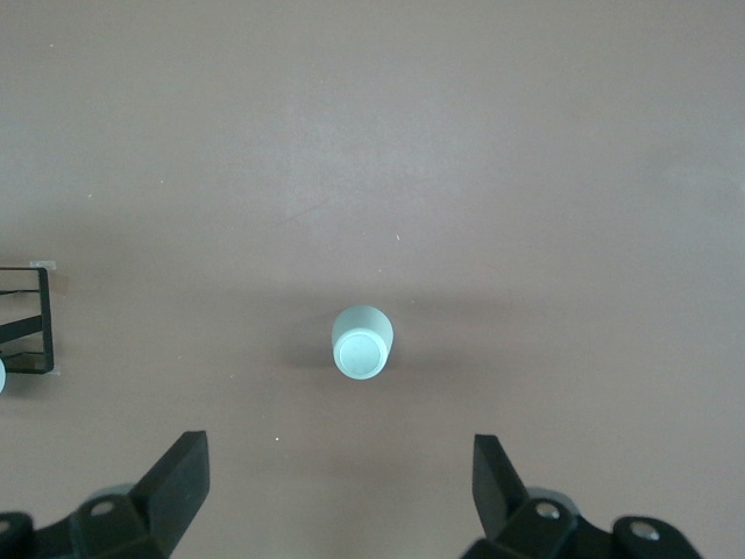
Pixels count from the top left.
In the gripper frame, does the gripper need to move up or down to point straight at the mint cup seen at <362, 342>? Down
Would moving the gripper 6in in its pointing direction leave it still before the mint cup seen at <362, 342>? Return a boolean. True
